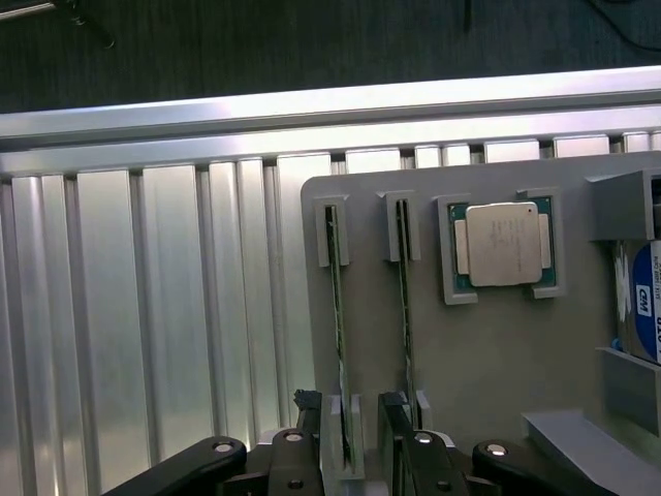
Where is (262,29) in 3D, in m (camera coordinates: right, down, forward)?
(-0.177, -0.591, 1.068)

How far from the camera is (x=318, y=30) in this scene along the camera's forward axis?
1.07 m

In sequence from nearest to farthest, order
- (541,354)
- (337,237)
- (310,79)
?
(337,237)
(541,354)
(310,79)

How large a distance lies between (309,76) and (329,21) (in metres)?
0.16

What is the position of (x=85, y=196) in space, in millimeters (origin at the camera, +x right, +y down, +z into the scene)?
(-145, -33, 238)

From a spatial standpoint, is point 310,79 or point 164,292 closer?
point 164,292

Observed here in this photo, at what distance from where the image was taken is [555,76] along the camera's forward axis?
0.761ft

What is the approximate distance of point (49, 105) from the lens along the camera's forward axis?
1.07 metres

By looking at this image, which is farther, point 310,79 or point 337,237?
point 310,79

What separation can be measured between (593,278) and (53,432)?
0.33m

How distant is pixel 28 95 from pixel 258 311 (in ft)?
4.01

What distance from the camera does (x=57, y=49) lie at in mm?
1075

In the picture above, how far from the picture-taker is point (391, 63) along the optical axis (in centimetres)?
106.6

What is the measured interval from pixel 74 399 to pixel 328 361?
15.5 centimetres

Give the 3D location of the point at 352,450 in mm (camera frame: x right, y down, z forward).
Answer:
(12, 102, 209)

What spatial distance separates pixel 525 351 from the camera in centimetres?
22.5

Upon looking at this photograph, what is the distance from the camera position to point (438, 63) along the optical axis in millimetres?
1067

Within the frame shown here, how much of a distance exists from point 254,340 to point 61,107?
1161 millimetres

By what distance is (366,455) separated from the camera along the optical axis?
228 mm

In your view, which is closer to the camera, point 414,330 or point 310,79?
point 414,330

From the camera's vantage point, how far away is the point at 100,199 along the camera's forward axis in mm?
238

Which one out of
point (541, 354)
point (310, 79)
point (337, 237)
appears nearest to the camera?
point (337, 237)

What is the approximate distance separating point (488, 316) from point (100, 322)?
224 millimetres
